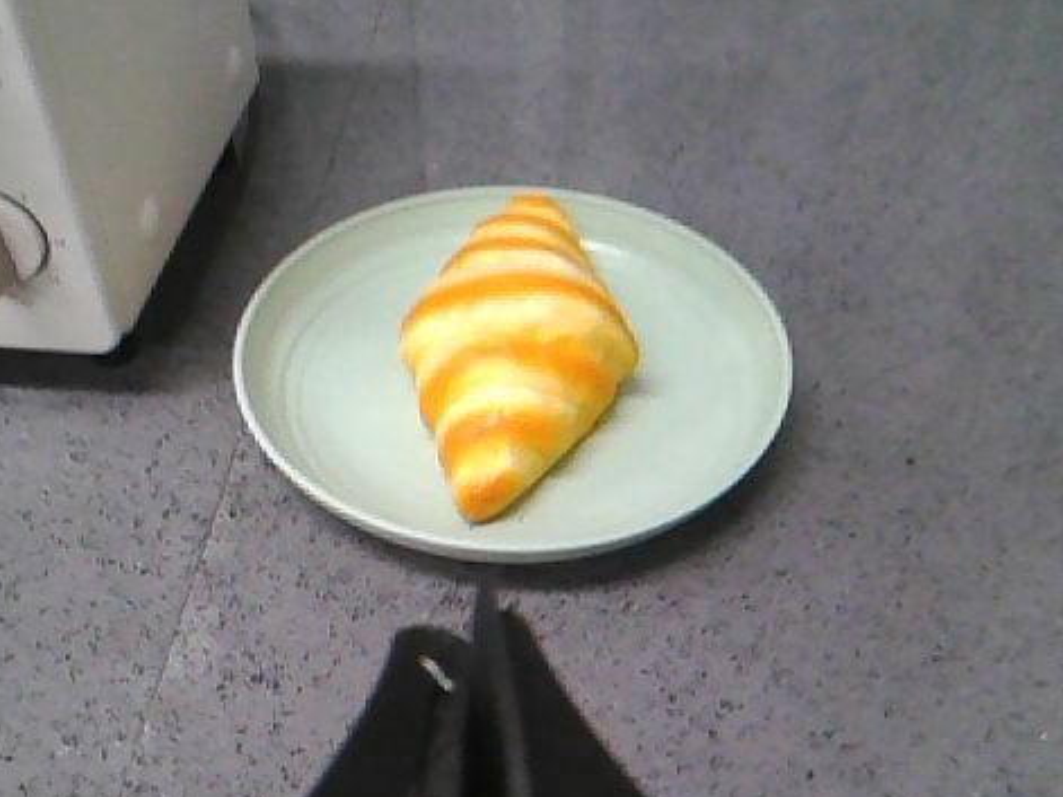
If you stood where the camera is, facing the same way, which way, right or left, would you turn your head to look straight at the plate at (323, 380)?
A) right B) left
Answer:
B)
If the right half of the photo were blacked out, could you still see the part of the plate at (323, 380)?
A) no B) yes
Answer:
B)
